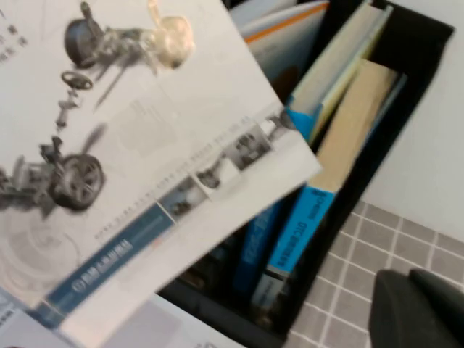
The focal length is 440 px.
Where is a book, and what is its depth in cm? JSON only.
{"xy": [370, 88], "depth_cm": 36.6}
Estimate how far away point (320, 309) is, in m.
0.49
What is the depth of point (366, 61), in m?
0.39
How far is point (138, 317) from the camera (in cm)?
40.7
